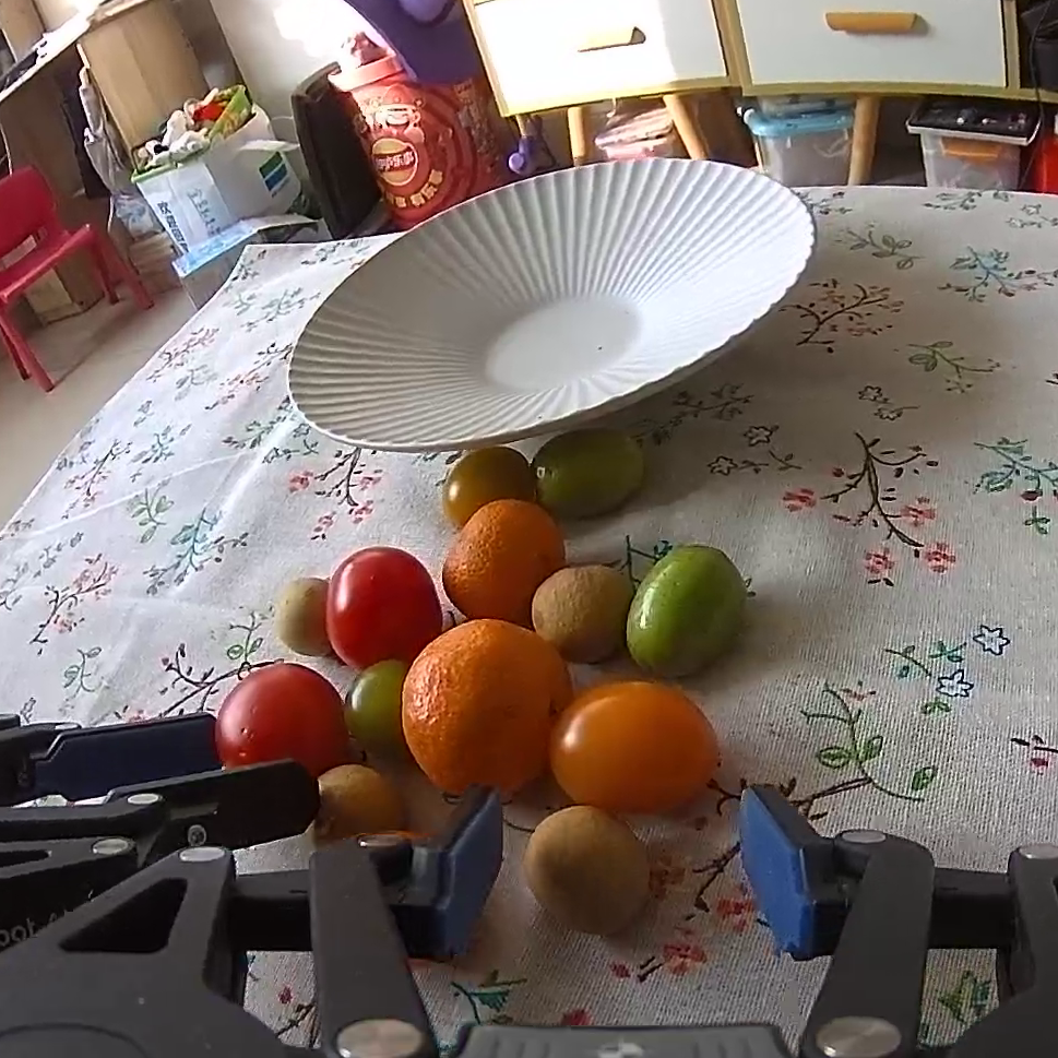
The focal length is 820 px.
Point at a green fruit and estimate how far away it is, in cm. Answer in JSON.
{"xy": [687, 610], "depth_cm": 19.8}
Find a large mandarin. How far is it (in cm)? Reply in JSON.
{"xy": [488, 705], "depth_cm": 18.0}
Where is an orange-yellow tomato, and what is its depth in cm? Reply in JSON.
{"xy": [636, 747], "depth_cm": 17.4}
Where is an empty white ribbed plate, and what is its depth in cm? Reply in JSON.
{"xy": [548, 332], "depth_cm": 32.5}
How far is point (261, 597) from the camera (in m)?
0.28
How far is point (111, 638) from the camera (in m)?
0.28
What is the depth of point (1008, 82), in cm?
81.1
